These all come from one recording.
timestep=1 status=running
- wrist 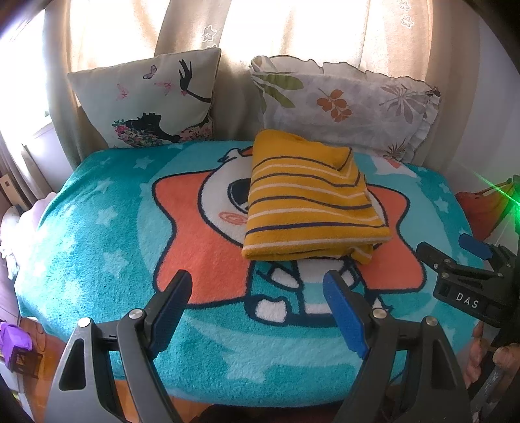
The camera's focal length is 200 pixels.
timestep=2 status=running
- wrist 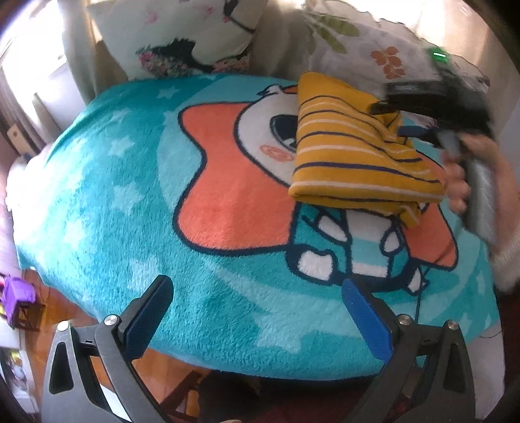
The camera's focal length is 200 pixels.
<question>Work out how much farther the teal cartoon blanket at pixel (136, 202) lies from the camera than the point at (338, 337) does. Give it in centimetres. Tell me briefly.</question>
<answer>Close to 5.7 cm.</answer>
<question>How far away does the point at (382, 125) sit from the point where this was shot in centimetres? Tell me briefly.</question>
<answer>Depth: 21.8 cm.</answer>
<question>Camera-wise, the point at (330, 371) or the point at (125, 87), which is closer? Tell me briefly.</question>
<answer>The point at (330, 371), I think.</answer>
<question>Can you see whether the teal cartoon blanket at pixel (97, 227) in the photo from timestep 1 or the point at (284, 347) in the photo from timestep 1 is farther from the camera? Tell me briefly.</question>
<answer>The teal cartoon blanket at pixel (97, 227) in the photo from timestep 1.</answer>
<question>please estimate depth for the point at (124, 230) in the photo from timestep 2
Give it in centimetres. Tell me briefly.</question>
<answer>Around 20.9 cm.</answer>
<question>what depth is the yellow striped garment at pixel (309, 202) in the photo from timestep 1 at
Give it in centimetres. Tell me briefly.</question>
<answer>26.2 cm or so.</answer>
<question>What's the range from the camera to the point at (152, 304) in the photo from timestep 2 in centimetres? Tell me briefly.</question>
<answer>8.4 cm or so.</answer>
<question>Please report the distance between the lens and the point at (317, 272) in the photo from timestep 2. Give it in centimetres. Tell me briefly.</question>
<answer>Approximately 20.0 cm.</answer>
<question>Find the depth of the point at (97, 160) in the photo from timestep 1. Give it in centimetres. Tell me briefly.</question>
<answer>Roughly 43.0 cm.</answer>
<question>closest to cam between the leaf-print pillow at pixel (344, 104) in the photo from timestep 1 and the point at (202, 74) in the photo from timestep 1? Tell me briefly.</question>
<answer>The point at (202, 74) in the photo from timestep 1 is closer.</answer>
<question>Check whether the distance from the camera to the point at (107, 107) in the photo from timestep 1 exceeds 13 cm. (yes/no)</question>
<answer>Yes</answer>
